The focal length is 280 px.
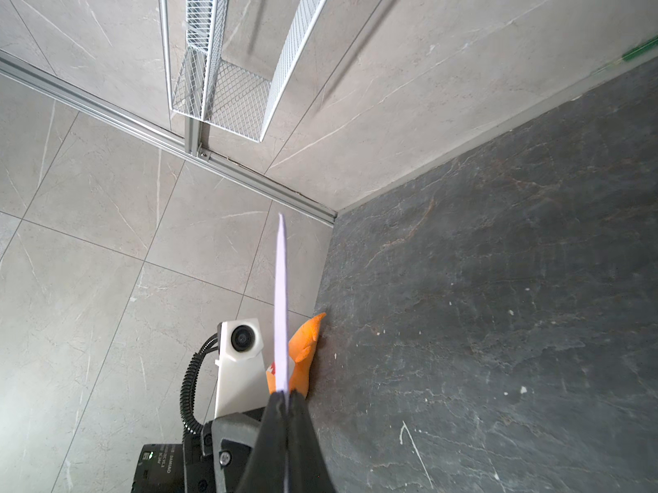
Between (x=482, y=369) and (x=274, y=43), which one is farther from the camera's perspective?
(x=274, y=43)

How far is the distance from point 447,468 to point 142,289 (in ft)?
2.085

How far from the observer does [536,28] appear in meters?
0.317

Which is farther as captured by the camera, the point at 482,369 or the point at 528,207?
the point at 528,207

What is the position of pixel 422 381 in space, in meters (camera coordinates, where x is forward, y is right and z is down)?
(0.376, 0.116, 0.163)

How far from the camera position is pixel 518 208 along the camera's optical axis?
350mm

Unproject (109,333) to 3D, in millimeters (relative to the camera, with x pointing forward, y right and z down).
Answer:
(547, -486, 181)

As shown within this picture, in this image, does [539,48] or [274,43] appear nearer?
[539,48]

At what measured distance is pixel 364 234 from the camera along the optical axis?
2.023 ft

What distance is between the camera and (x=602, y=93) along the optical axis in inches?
12.57

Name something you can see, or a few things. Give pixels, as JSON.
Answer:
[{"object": "paper", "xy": [280, 299]}]

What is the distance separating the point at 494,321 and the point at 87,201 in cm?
78.4

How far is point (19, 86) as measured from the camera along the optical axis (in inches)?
20.80

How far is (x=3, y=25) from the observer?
44.0 cm

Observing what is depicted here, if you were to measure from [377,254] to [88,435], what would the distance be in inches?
27.07

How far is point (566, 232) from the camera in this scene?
0.301m

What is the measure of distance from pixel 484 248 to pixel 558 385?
0.488 ft

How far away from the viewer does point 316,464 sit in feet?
0.221
